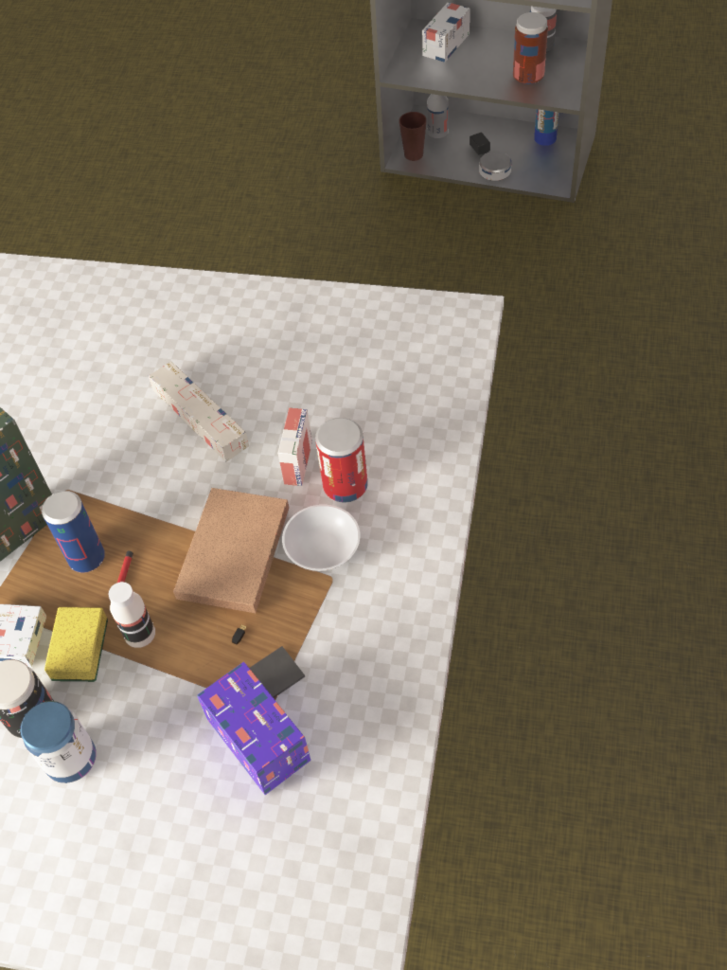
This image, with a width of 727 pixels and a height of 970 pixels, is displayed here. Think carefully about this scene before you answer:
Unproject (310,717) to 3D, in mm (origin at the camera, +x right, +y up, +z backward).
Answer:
(-67, -298, -1469)

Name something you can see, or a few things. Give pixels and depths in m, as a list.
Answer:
- box (295, 446): 1.622 m
- jar (19, 693): 1.399 m

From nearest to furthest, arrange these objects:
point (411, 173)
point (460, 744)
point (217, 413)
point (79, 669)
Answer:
1. point (79, 669)
2. point (217, 413)
3. point (460, 744)
4. point (411, 173)

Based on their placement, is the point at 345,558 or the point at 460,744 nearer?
the point at 345,558

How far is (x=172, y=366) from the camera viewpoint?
1779 millimetres

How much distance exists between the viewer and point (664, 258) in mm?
2829

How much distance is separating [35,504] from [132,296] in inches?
18.29

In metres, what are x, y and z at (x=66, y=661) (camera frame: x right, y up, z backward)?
(-0.388, -0.231, -1.497)

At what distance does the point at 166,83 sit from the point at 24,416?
74.93 inches

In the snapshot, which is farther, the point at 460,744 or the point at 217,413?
the point at 460,744

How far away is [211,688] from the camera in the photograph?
1.416 metres

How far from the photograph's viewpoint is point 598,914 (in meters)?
1.951

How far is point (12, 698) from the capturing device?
1.396 metres

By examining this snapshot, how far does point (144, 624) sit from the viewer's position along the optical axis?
4.943ft

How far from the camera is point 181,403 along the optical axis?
1.736m

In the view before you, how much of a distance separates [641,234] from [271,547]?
1.693m

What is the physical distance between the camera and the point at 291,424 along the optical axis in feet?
5.396

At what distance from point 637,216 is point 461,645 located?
1303 mm
